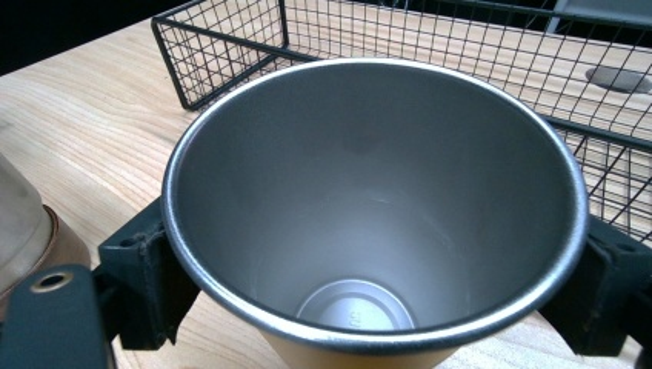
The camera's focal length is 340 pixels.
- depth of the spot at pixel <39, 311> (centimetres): 5.2
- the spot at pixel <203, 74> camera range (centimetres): 34.1
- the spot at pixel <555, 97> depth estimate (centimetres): 28.3
